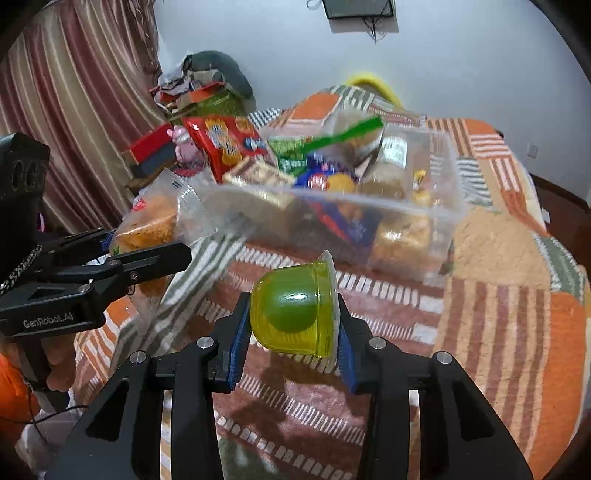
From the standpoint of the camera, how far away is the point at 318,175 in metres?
0.179

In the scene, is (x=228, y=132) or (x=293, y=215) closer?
(x=293, y=215)

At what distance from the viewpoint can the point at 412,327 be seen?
0.467 ft

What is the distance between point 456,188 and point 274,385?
18.7cm

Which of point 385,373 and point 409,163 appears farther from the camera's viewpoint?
point 409,163

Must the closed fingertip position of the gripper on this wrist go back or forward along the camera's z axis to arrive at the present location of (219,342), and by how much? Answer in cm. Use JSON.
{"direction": "back", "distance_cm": 5.0}

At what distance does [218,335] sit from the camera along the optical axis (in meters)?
0.083

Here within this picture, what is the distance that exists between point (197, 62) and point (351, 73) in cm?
115.7

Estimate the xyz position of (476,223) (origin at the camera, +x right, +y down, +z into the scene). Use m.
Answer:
(0.190, -0.023, 0.172)

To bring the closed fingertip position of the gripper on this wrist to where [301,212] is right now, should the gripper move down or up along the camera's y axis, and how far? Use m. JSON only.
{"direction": "up", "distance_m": 0.061}

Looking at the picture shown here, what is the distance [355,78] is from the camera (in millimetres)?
1125

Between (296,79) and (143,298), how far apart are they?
5.468 feet

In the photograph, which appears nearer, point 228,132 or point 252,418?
point 252,418

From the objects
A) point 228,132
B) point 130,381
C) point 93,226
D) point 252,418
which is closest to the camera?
point 130,381

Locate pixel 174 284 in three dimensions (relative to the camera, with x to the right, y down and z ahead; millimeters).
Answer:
(-136, 47, 247)

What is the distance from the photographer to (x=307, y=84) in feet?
4.237

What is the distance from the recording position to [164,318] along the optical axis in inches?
7.99

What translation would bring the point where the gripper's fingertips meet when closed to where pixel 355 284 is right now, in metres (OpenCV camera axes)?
(0.053, -0.005, 0.048)

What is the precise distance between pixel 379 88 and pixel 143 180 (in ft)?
4.762

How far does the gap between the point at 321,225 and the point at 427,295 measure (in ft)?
0.335

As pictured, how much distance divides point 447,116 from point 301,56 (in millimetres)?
1024

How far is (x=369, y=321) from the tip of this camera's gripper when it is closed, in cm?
6.6

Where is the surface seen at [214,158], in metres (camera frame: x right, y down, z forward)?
(-0.072, -0.084, 0.202)

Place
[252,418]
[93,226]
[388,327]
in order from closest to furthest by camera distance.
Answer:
[252,418]
[388,327]
[93,226]

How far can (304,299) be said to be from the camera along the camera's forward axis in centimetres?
9.5

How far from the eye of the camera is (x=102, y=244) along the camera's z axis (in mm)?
136

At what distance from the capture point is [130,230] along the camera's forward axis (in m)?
0.120
